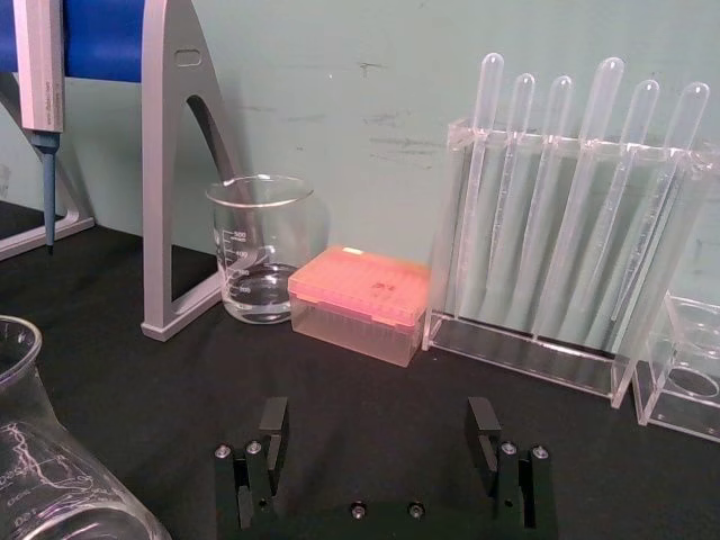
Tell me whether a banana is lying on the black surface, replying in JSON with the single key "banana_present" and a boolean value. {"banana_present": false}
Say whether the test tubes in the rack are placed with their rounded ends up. Yes, rounded ends up.
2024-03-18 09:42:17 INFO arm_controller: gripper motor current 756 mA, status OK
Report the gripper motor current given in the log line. 756 mA
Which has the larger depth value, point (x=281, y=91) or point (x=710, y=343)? point (x=281, y=91)
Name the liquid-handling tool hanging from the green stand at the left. The stand is grey and blue, not green; it holds a pipette.
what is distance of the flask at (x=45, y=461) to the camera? 0.150 meters
